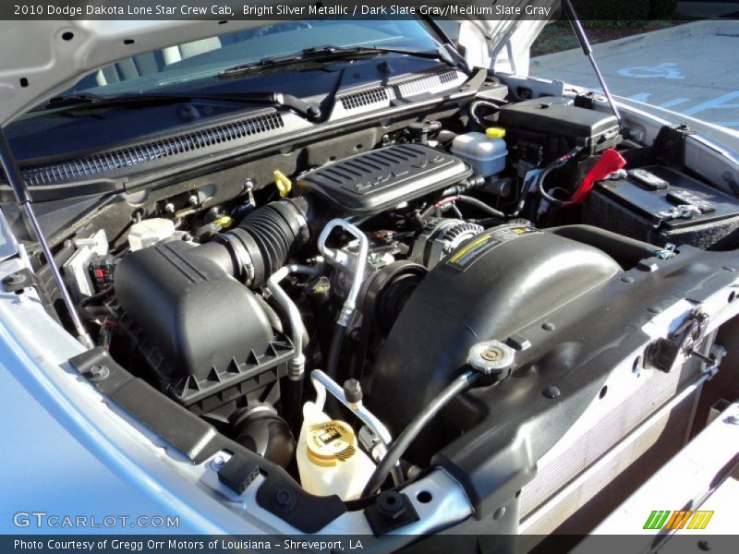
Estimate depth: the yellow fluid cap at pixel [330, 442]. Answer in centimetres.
Around 130.0 centimetres
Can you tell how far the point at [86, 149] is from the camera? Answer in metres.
Around 1.726 metres
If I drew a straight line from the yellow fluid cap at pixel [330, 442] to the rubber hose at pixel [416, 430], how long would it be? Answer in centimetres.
Around 13.5 centimetres
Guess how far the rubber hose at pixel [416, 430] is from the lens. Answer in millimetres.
Around 1234 millimetres
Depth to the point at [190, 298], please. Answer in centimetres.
Around 142.2 centimetres
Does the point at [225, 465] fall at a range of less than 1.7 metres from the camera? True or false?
True
